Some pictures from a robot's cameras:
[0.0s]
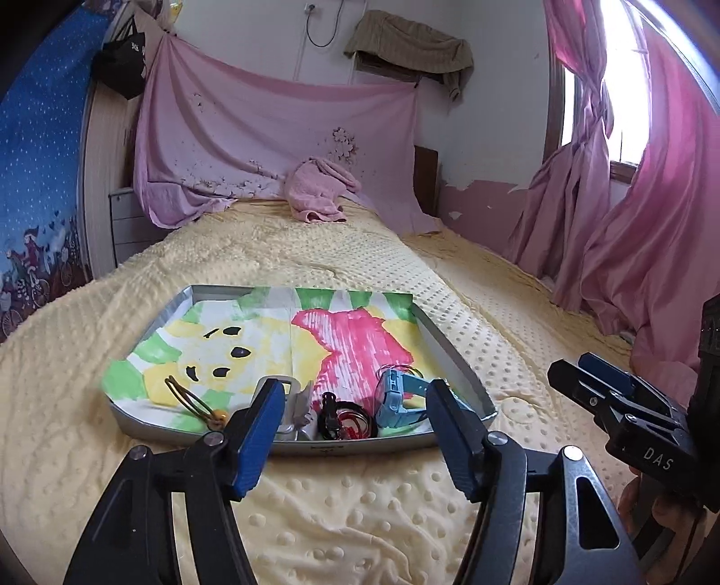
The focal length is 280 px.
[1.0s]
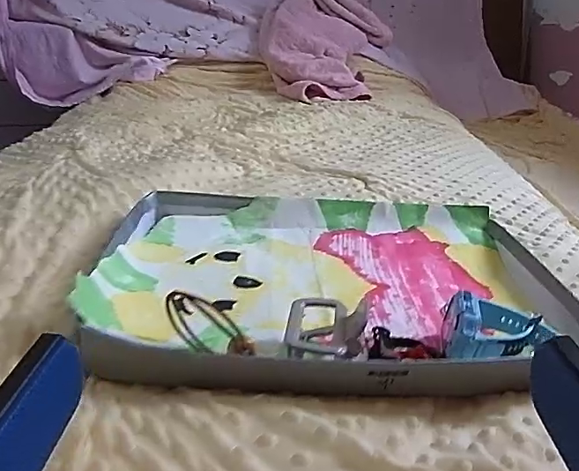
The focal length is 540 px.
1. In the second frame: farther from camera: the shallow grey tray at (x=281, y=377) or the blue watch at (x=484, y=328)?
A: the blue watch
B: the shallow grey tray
A
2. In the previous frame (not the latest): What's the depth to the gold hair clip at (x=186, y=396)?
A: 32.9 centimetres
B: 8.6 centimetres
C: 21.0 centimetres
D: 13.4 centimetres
C
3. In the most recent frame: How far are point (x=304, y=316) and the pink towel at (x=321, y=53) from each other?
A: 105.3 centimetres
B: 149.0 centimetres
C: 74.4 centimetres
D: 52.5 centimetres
A
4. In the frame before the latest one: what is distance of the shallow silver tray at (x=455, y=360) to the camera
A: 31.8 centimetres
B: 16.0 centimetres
A
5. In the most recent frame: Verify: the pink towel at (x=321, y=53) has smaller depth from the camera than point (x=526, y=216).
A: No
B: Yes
A
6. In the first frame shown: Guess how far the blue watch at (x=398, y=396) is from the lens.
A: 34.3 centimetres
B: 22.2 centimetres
B
